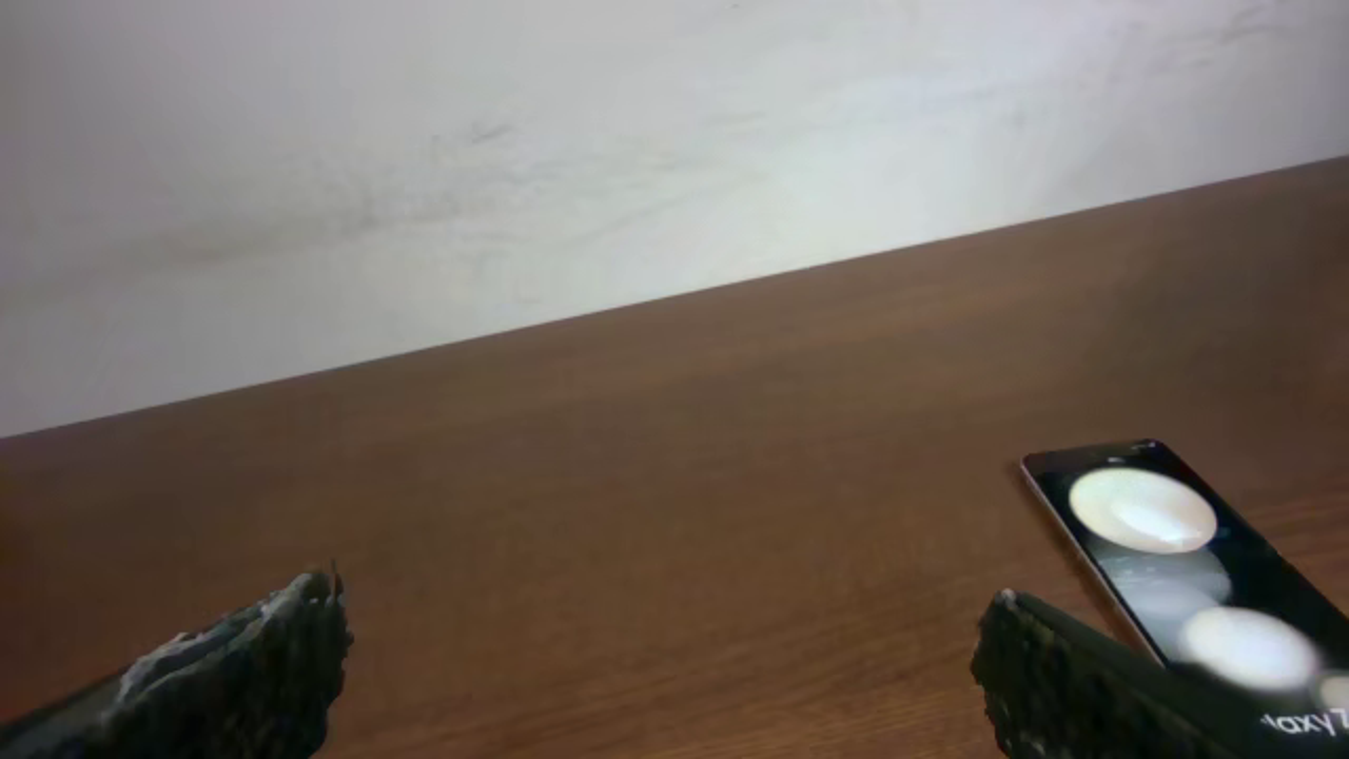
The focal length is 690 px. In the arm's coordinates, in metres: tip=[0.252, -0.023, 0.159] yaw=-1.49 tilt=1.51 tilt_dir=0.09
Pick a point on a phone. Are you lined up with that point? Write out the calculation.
Phone: pixel (1238, 625)
Where the gripper would land, going straight down: below the picture
Offset right in the picture ~ 0.187 m
Offset up in the picture ~ 0.112 m
Picture right, in the arm's axes = (cos(yaw), sin(yaw)) = (cos(-1.49), sin(-1.49)) = (0.081, -0.997)
Picture up, in the arm's axes = (-sin(yaw), cos(yaw)) = (0.997, 0.081)
Move = offset right * picture right + offset up * picture up = 0.187 * (0.081, -0.997) + 0.112 * (0.997, 0.081) = (0.127, -0.177) m
Target = tip + move = (0.252, -0.023) + (0.127, -0.177) = (0.379, -0.200) m
Length of the move = sqrt(0.127**2 + (-0.177)**2) = 0.218 m
Lined up (within 0.02 m)? 0.218 >= 0.02, so no
